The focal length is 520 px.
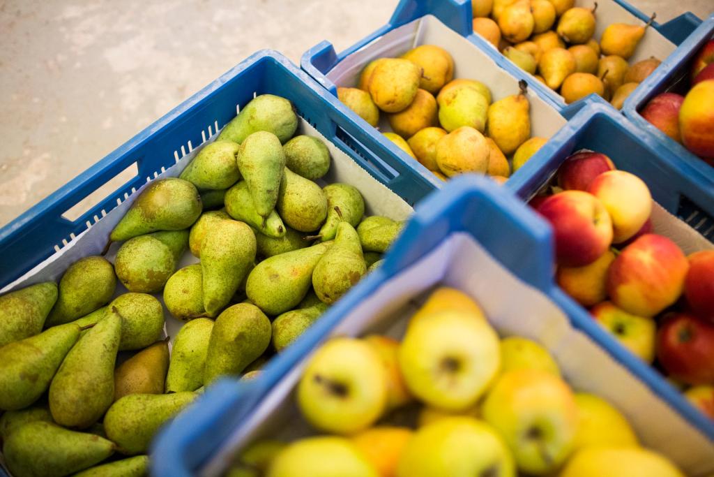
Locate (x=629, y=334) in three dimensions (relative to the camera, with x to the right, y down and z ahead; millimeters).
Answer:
(398, 140, 765)

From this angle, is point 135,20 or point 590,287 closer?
point 590,287

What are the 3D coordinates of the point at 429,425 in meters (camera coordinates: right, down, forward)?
(0.08, 0.20, 0.56)

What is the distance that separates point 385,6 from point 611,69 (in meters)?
1.14

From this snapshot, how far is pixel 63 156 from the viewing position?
6.08ft

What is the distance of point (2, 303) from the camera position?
40.0 inches

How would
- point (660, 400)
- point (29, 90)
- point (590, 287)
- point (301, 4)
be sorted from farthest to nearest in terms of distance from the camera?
point (301, 4) > point (29, 90) > point (590, 287) > point (660, 400)

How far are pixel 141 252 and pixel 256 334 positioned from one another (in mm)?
340

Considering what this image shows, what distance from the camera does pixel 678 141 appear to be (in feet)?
3.20

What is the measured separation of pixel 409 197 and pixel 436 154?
21 centimetres

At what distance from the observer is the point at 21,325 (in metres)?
1.00

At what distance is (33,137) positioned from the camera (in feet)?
6.15

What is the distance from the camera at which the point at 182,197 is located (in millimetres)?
1171

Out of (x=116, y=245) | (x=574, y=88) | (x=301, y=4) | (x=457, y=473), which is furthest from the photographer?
(x=301, y=4)

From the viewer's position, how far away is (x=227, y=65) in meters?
2.16

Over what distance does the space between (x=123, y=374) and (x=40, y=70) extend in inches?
60.5

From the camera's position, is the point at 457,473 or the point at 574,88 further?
the point at 574,88

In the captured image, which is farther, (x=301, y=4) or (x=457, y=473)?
(x=301, y=4)

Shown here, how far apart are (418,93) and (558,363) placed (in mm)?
1039

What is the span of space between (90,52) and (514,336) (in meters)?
2.10

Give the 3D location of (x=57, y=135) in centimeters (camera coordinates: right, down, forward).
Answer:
(-108, -37, 189)

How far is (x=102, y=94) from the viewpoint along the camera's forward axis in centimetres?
201

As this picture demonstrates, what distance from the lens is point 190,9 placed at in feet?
7.59
